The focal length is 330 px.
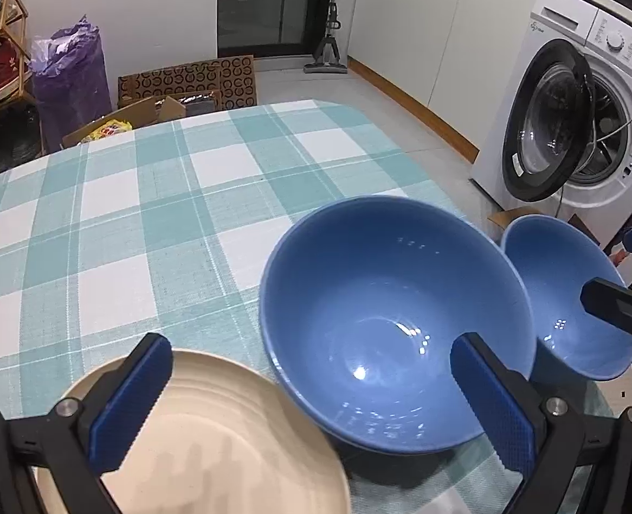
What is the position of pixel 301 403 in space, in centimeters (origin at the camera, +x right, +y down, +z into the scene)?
(-0.7, 6.7, 14.2)

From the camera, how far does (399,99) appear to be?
5.191ft

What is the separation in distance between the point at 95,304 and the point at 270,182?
9.25 inches

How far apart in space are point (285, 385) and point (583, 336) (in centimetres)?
30.0

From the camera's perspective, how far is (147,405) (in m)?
0.085

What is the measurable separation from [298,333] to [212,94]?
1.031 meters

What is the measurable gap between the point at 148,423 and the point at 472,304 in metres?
0.246

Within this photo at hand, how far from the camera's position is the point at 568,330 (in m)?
0.264

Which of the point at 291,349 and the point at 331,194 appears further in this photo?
the point at 331,194

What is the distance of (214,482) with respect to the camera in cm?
17.3

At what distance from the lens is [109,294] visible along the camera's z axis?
0.259 m

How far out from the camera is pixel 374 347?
0.244m

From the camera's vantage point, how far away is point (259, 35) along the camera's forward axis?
5.146 ft

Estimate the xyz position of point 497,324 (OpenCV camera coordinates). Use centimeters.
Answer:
(12.4, 4.7, 20.0)

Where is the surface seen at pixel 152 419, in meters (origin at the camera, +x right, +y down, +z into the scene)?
(-0.112, 0.114, 0.191)

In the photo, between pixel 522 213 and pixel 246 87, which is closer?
pixel 522 213

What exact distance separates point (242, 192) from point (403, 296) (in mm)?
212

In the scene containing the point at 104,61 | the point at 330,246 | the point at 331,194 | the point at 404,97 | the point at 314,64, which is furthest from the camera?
the point at 314,64

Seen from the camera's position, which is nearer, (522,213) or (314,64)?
(522,213)

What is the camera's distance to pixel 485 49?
99.5cm

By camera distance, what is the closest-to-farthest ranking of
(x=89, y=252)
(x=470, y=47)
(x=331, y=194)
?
(x=89, y=252), (x=331, y=194), (x=470, y=47)

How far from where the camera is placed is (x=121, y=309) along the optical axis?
25.3 cm

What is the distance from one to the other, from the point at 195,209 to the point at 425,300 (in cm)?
24.9
